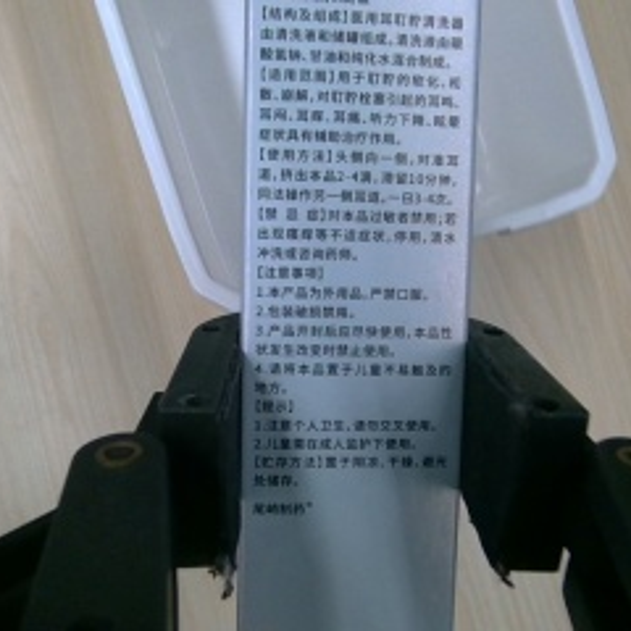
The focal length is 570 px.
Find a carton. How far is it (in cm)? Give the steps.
Location: (350, 251)
Edge pixels: (240, 313), (466, 317)
Size in the image = √((466 − 240)² + (317 − 313)²) = 226 px
Actual size ≈ 3.6 cm
Distance = focal length × actual size ÷ size in the image = 570 × 3.6 ÷ 226 = 9.1 cm
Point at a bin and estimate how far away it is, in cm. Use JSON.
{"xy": [153, 119], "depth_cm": 20.8}
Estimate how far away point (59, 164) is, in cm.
33.0
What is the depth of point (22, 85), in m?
0.328
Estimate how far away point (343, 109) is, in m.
0.089
